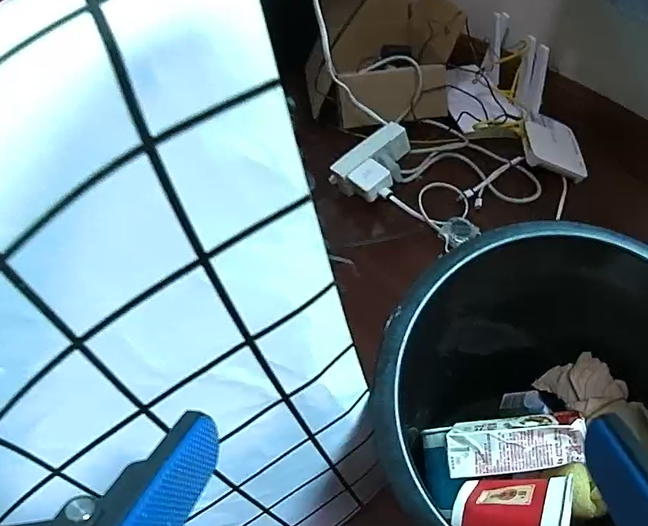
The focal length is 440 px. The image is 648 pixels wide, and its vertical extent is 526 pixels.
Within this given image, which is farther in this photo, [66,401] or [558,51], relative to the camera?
[558,51]

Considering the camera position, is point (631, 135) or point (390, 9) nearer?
point (631, 135)

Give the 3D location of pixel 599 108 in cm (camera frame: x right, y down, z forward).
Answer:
(51.7, -31.3, 68.6)

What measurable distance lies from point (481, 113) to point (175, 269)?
2.459ft

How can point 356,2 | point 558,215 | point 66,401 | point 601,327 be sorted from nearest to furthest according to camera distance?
point 66,401 < point 601,327 < point 558,215 < point 356,2

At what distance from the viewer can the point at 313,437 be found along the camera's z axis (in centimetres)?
20.2

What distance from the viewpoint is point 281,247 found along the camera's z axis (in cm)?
13.9

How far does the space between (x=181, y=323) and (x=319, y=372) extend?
70 mm

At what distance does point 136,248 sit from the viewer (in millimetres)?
111

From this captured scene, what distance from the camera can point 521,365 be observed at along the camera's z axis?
36.8 cm

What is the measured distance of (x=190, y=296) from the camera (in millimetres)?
129

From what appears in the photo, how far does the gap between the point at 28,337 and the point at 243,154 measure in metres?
0.078

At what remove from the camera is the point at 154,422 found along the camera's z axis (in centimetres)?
14.4

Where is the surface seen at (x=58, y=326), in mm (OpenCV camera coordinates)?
(-75, 16, 105)

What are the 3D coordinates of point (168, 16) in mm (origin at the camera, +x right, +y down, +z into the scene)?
(-37, -55, 83)

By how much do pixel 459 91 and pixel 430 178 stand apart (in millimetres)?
253

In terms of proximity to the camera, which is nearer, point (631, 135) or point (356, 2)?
point (631, 135)

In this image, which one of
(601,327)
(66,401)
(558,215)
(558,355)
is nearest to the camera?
(66,401)

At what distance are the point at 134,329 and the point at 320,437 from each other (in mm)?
120

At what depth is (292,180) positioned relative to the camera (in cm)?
12.8

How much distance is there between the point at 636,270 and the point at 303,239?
248 mm

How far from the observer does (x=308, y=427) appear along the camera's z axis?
19.6 cm

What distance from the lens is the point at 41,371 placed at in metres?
0.107
